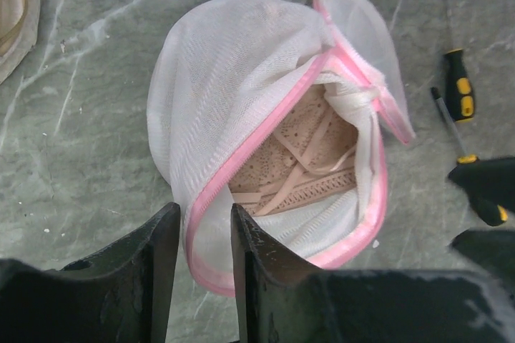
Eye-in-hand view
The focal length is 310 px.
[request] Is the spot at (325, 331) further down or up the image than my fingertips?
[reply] The spot at (325, 331) is further down in the image.
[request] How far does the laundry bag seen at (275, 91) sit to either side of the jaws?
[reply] That's 33 millimeters to the right.
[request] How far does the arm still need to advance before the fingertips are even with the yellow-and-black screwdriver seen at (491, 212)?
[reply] I'd say 126 millimeters.
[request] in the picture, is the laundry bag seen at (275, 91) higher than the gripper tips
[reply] Yes.
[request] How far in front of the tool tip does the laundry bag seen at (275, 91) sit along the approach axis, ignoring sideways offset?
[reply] Still 41 millimeters.
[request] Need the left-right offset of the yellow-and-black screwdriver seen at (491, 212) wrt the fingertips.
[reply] Roughly 348 millimeters to the right for the yellow-and-black screwdriver seen at (491, 212).
